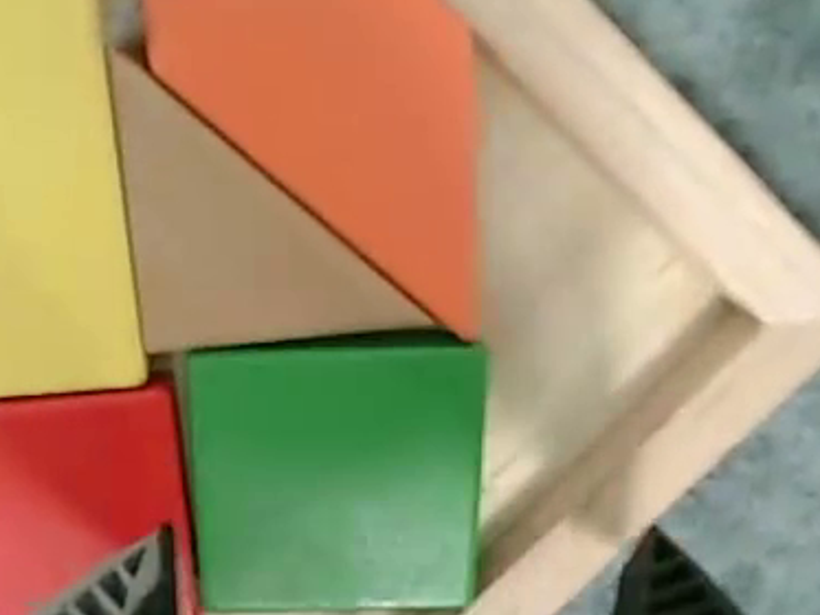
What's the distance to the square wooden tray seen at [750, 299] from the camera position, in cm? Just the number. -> 11.8
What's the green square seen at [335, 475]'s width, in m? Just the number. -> 0.036
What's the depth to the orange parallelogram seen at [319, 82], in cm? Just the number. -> 10.9
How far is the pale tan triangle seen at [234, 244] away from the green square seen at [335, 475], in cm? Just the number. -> 3.1
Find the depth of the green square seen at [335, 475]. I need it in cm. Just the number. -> 12.3
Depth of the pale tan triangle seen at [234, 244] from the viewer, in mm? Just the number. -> 115
